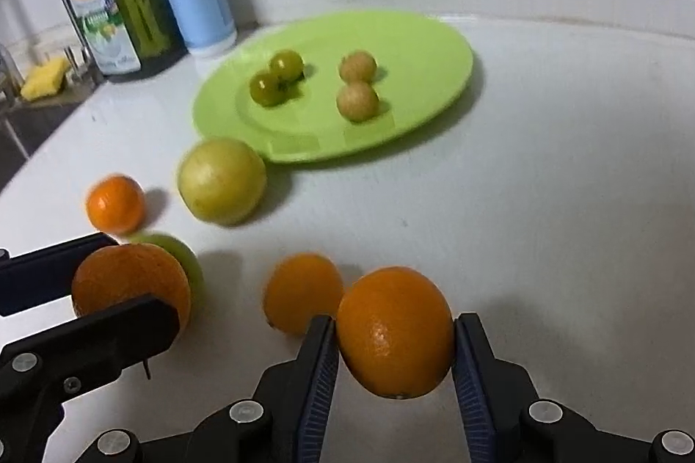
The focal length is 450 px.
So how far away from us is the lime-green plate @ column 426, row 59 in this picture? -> 34.7 cm.
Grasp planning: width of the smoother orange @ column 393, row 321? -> 2.9 cm.
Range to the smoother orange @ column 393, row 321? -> 10.6 cm.
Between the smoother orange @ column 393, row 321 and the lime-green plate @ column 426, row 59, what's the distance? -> 28.1 cm.
